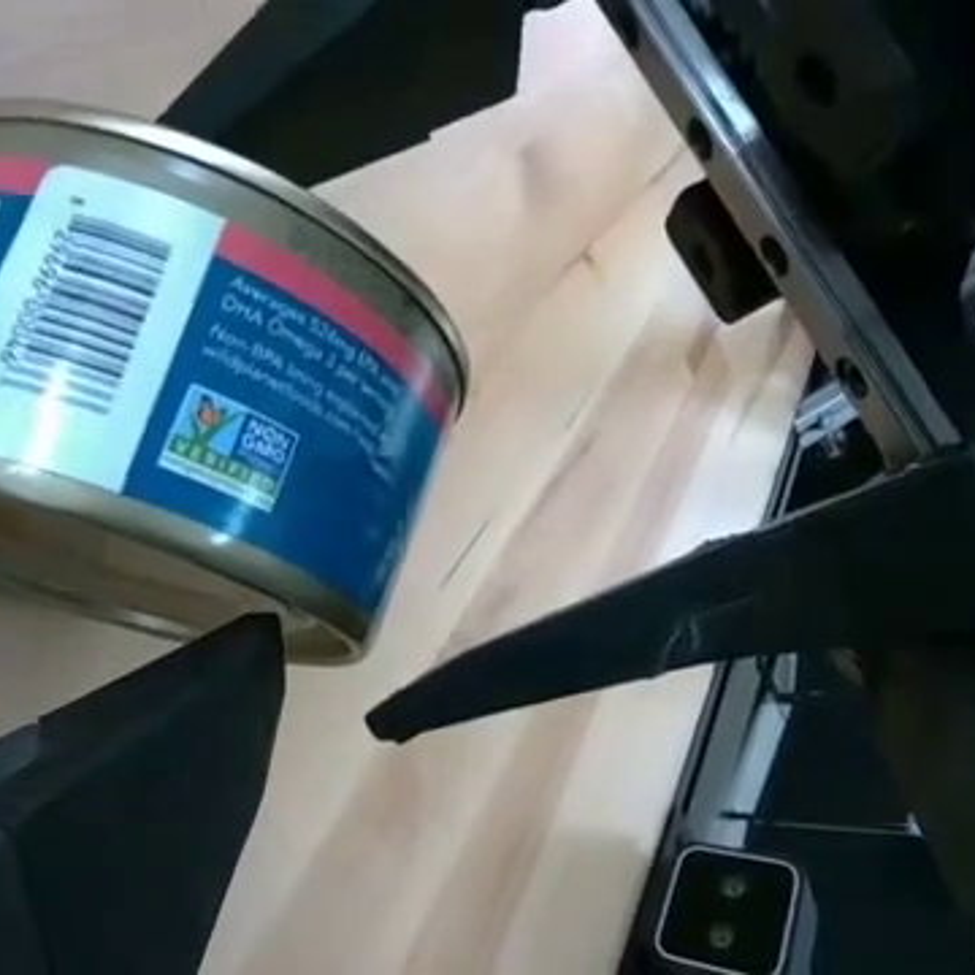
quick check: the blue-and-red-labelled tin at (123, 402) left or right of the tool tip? The blue-and-red-labelled tin is positioned to the gripper's left.
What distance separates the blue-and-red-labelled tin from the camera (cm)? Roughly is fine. The scene depth at the blue-and-red-labelled tin is 9 cm.
